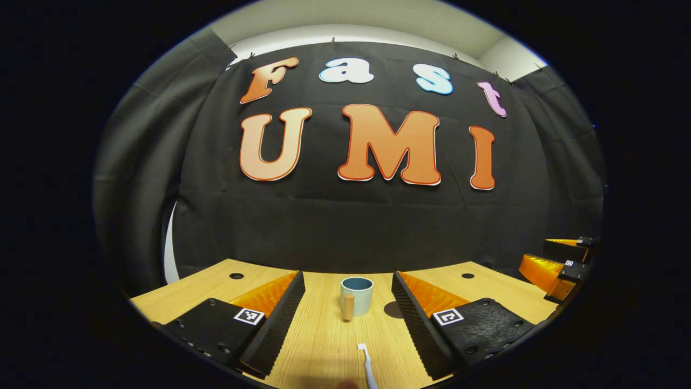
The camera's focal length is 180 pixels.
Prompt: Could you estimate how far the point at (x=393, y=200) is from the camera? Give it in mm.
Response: 616 mm

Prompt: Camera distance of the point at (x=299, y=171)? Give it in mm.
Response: 618 mm

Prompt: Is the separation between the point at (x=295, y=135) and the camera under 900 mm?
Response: yes

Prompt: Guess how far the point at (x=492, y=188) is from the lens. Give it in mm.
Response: 577 mm

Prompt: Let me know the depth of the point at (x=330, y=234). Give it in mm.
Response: 635 mm

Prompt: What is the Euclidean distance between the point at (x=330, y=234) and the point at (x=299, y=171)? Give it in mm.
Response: 290 mm

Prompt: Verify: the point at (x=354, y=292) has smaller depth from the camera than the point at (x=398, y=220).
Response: yes

